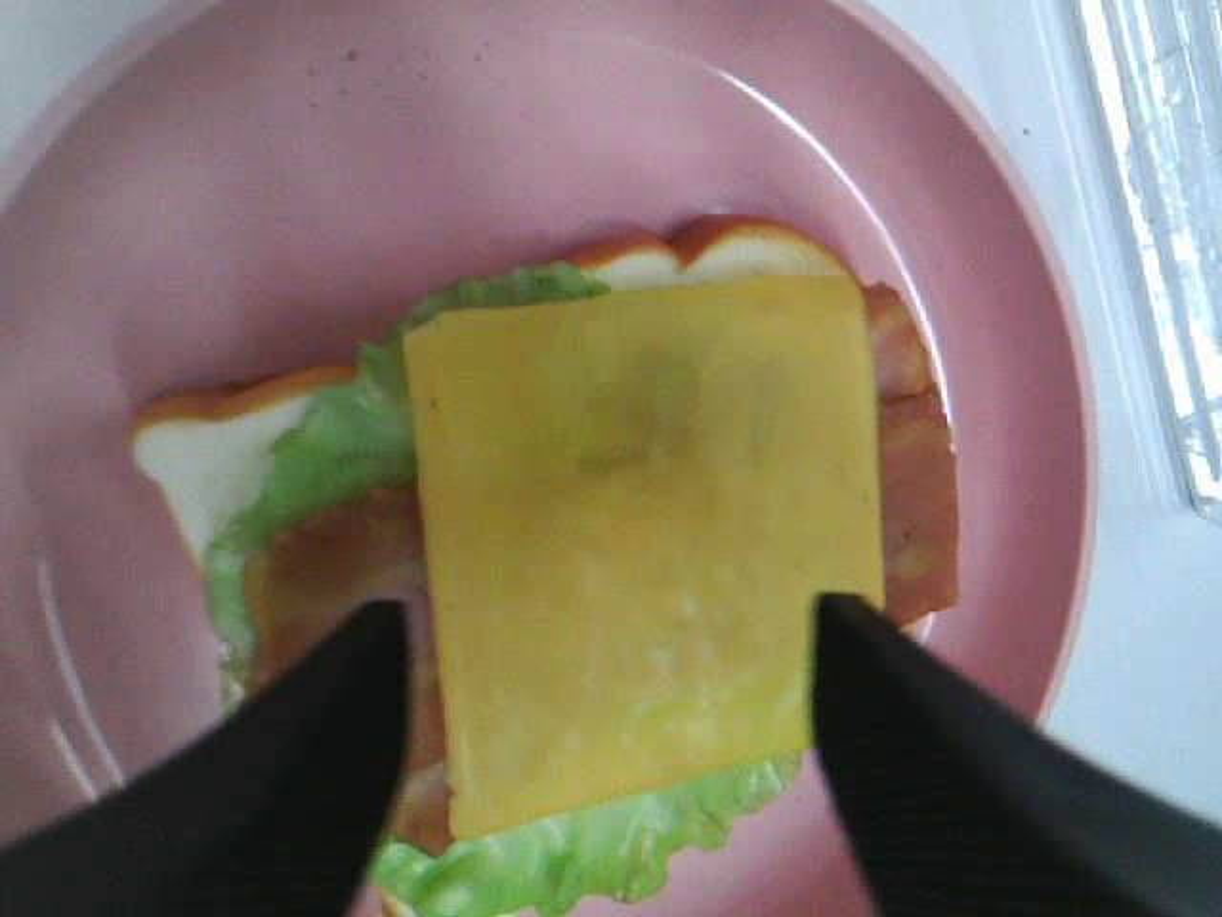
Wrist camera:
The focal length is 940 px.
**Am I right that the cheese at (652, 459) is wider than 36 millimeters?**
Yes

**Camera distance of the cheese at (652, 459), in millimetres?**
154 millimeters

